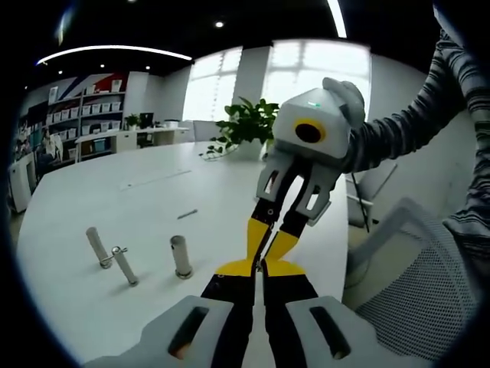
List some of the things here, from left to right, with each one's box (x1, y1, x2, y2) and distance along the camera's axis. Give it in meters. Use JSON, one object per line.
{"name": "green potted plant", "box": [125, 114, 141, 130], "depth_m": 2.188}
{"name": "metal cylinder", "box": [170, 235, 193, 279], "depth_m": 0.183}
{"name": "green potted plant", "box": [205, 97, 279, 159], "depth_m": 0.830}

